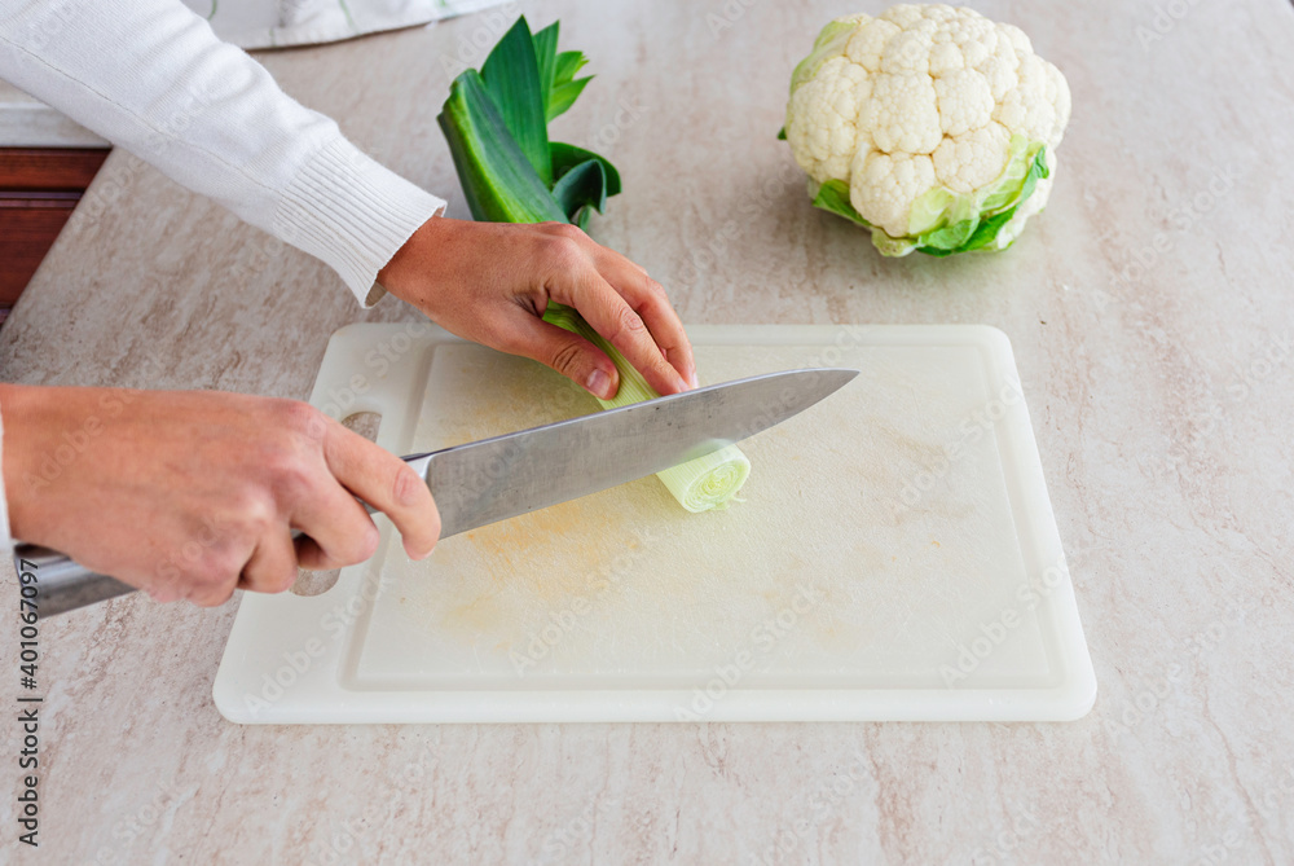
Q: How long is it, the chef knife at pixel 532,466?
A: 0.334 m, roughly.
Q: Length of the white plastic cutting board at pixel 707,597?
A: Somewhere around 0.332 m.
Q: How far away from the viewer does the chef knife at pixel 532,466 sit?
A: It's 0.492 m away.
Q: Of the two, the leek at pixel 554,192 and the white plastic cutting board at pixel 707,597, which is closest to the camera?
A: The white plastic cutting board is the nearer one.
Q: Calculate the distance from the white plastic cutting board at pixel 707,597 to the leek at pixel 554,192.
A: Somewhere around 0.245 m.
